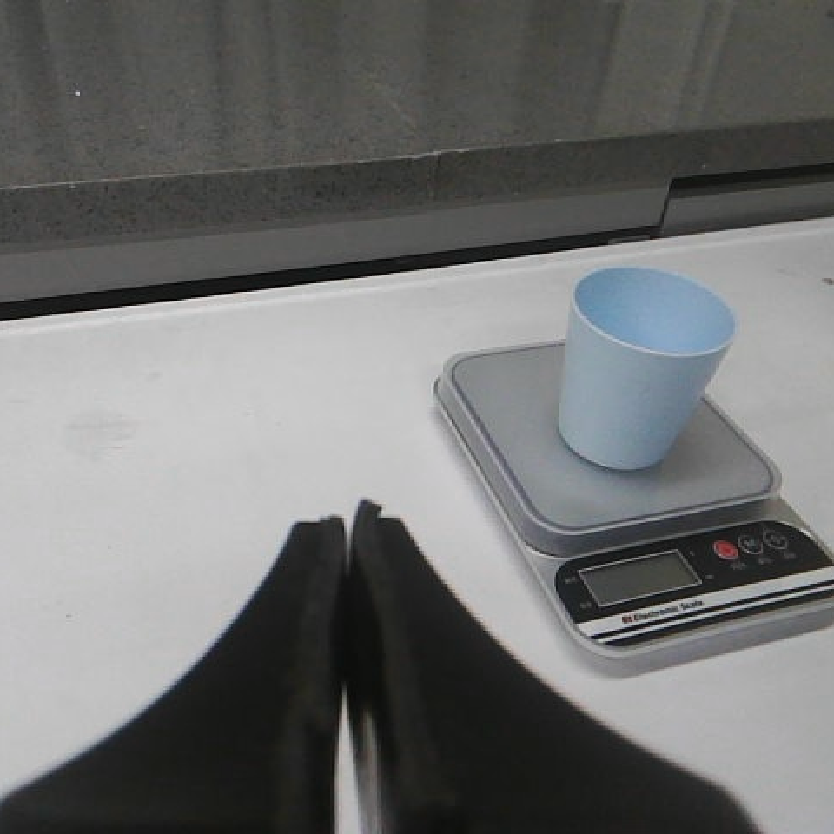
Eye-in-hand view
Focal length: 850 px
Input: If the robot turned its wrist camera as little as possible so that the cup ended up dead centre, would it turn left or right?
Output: Right
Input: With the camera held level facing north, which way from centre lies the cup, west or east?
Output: East
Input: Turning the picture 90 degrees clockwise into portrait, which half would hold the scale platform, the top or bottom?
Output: Bottom
